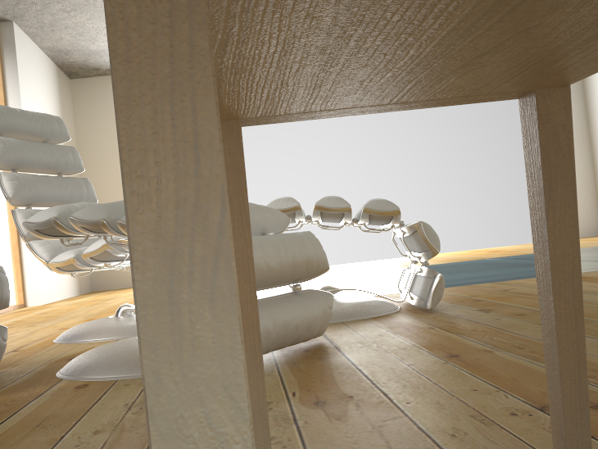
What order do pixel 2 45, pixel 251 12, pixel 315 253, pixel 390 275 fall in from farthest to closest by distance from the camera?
pixel 2 45, pixel 390 275, pixel 315 253, pixel 251 12

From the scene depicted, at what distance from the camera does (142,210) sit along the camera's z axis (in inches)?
10.8

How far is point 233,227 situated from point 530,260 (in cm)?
447

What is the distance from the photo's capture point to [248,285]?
2.27 feet

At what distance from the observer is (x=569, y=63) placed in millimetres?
606

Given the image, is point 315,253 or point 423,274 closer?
point 315,253

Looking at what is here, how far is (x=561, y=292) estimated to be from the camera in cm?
72

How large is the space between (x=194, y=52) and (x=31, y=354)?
233cm

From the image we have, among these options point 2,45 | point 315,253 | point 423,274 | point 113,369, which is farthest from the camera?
point 2,45

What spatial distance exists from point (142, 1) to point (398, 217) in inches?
84.9

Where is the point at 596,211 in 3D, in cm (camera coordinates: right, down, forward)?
(347, -15, 866)

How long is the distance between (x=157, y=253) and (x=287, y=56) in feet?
0.79

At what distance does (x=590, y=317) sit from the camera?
74.9 inches

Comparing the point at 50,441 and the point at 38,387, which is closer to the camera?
the point at 50,441

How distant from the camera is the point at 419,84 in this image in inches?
24.4

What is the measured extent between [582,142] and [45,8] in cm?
614

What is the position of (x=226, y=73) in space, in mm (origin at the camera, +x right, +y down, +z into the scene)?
(-50, -105, 503)

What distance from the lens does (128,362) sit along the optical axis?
67.4 inches

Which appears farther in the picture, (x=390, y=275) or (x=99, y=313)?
(x=390, y=275)

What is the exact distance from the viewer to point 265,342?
5.45ft

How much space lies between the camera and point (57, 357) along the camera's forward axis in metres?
2.22

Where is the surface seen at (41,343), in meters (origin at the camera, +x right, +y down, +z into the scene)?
(-0.98, 0.45, 2.72)
